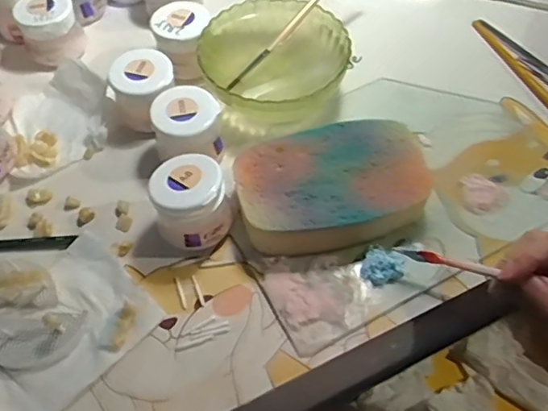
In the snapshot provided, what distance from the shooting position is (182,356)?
36.8 cm

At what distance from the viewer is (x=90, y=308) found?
1.263 feet

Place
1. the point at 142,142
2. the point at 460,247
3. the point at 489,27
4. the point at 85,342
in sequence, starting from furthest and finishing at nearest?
the point at 489,27, the point at 142,142, the point at 460,247, the point at 85,342

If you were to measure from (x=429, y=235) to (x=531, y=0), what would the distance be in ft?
0.975

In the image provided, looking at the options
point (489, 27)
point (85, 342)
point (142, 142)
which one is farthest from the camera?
point (489, 27)

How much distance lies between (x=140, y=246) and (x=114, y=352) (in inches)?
3.17

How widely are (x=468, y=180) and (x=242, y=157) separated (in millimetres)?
176

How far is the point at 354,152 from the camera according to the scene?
413 mm

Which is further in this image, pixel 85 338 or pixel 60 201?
pixel 60 201

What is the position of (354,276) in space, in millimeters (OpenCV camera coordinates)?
(57, 50, 397)

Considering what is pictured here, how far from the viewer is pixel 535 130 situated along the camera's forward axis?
18.32 inches

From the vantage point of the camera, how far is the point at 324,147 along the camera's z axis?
417 mm

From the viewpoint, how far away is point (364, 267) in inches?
15.50

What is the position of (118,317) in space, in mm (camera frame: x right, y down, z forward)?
(-104, 75, 377)

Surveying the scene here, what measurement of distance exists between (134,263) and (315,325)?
0.138 m

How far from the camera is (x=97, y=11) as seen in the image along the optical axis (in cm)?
56.9

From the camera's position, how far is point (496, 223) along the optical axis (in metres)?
0.416

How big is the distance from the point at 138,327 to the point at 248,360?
7.8 centimetres

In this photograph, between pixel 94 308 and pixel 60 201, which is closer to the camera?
pixel 94 308

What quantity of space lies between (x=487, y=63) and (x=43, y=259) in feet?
1.338

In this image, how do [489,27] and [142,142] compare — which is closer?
[142,142]

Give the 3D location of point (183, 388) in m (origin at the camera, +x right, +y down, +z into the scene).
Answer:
(-0.058, 0.116, 0.358)

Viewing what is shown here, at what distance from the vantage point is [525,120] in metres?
0.473
